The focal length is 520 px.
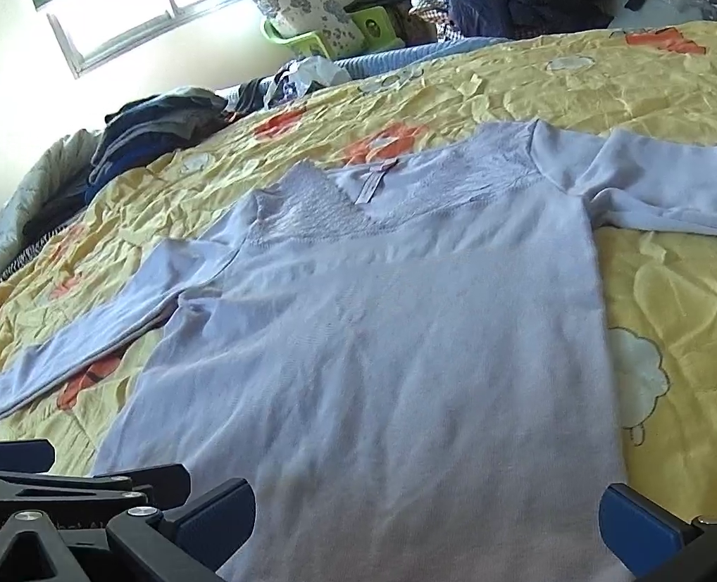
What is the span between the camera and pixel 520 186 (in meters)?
0.355

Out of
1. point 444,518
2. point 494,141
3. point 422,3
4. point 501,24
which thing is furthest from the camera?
point 422,3

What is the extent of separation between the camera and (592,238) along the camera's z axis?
26.5 centimetres

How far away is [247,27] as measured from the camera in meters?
2.411

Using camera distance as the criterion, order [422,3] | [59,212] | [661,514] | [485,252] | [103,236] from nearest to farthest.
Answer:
[661,514] → [485,252] → [103,236] → [59,212] → [422,3]

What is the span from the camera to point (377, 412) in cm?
23.3

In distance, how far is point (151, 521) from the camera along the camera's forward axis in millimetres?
87

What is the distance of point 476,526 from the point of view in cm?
17.0

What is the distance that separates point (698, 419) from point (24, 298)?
75.7 centimetres

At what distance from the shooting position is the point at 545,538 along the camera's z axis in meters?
0.155

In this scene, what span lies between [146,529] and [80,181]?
4.265 feet

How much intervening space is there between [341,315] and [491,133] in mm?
250

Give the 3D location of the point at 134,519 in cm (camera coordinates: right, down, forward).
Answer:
(-4.2, 3.9, 8.3)

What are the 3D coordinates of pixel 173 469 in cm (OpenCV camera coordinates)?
(-7.8, 7.0, 19.8)

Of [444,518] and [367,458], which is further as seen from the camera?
[367,458]

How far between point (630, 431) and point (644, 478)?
0.074ft

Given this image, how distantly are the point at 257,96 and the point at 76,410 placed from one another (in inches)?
46.20

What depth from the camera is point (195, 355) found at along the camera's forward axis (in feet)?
1.107

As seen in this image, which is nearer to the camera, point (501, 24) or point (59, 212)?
point (59, 212)

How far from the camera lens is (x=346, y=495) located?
20.2cm

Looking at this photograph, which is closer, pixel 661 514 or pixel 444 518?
pixel 661 514

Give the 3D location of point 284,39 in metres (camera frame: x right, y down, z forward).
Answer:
(-0.359, -1.144, 2.181)

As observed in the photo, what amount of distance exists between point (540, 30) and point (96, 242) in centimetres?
139.5
